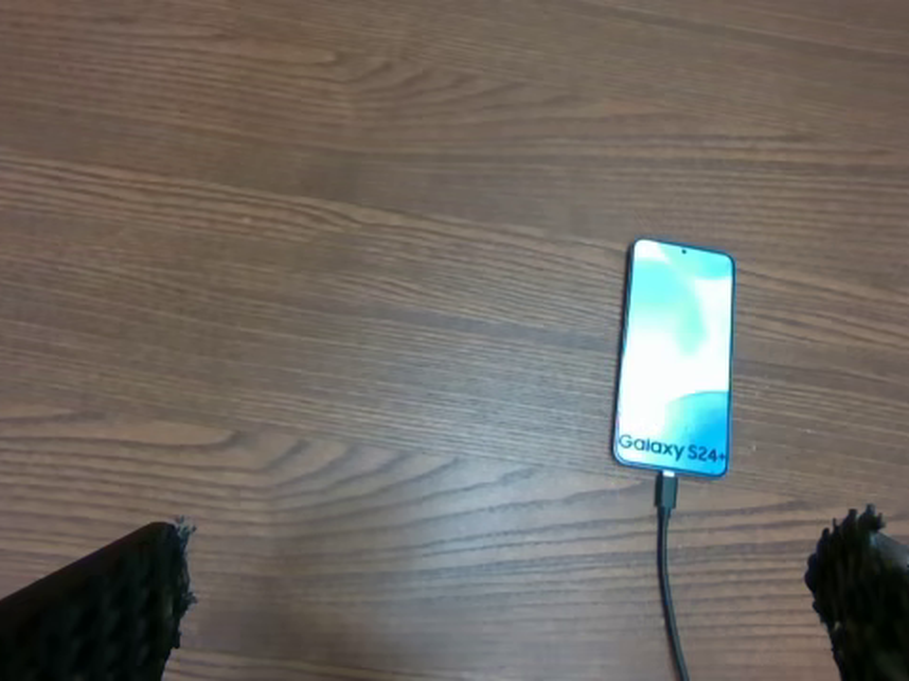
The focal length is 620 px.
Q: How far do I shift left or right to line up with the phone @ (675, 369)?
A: 12.7 cm to the right
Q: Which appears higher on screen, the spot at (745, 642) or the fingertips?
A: The fingertips
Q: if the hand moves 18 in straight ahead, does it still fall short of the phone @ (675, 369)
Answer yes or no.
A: No
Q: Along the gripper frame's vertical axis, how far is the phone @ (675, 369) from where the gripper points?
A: 12.4 cm down
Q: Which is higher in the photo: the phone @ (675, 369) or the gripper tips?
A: The phone @ (675, 369)
